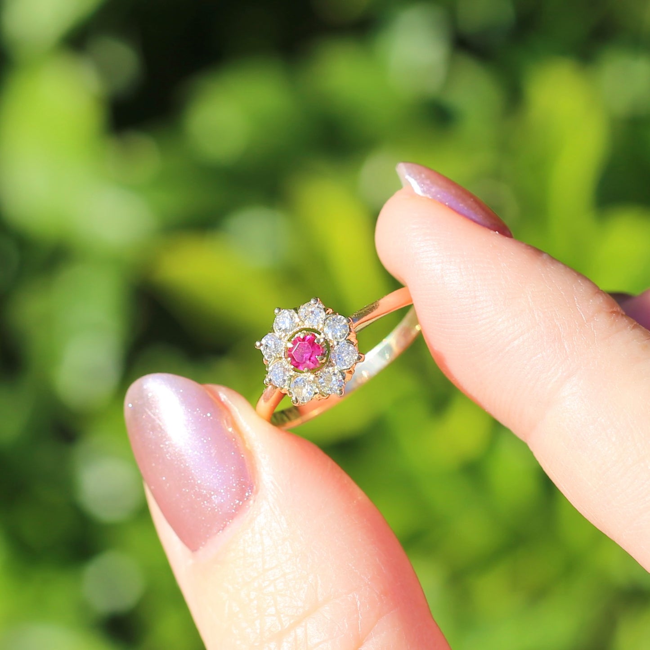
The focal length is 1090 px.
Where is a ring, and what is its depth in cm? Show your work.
Pixel: (326, 356)
Endpoints: (257, 402), (412, 303)
Apparent span = √((412 - 257)² + (402 - 303)²) = 184 px
True span ≈ 1.8 cm
Distance = focal length · true span / apparent span = 1090 · 1.8 / 184 = 10.7 cm
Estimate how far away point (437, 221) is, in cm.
10.2
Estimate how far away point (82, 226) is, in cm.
14.6
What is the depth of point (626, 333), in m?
0.096
